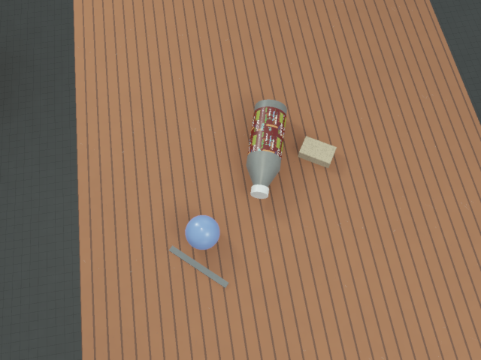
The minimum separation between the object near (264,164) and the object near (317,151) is 3.1cm.
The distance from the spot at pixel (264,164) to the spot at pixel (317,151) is 11.2cm.
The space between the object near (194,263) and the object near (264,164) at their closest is 14.3cm.
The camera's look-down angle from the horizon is 66°.
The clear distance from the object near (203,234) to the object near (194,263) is 2.0cm.
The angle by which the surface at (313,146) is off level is 0°.
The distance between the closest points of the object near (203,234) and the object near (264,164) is 7.6cm.
